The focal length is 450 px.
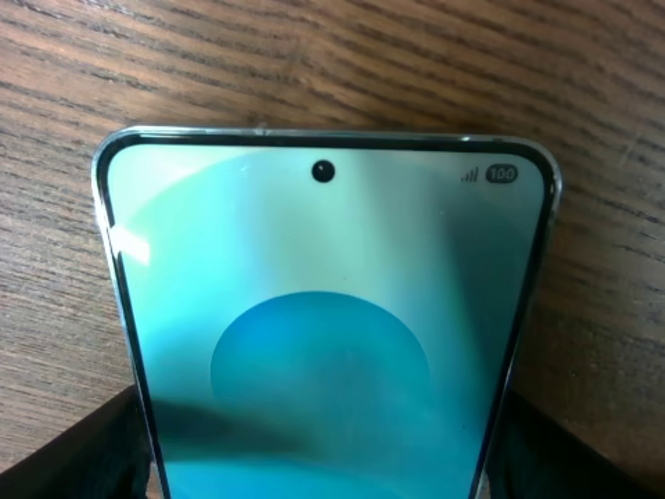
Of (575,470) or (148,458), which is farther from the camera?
(148,458)

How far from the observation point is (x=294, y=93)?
69mm

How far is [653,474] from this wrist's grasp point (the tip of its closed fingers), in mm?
80

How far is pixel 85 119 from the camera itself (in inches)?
2.78

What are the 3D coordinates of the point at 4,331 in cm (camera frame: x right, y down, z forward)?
(-6.6, 1.7, 8.8)

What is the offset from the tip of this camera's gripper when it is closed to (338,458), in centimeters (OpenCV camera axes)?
(0.4, 0.7, -0.7)

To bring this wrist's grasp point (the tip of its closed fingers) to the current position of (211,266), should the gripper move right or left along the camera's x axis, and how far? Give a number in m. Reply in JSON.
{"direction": "left", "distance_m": 0.017}

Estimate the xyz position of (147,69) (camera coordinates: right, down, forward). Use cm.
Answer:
(-2.8, -2.7, 6.7)

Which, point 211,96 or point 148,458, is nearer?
point 211,96

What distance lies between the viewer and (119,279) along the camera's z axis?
7.3cm

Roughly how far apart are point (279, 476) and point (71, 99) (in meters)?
0.08

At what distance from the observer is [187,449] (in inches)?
3.44

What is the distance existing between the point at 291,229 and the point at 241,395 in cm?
3.4

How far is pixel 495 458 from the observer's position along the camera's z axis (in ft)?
0.30

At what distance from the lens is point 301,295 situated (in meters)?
0.07

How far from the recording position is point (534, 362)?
9.1cm

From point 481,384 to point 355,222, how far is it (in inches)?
1.53

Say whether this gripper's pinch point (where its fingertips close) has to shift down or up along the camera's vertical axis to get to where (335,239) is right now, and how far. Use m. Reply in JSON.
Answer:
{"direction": "up", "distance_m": 0.036}

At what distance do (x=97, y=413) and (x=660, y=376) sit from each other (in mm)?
109

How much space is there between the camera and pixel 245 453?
3.45 inches

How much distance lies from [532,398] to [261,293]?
0.06 metres

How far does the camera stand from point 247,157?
65mm

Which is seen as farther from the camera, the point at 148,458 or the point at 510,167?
the point at 148,458

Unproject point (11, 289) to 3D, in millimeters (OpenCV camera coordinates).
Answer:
(-61, 8, 84)
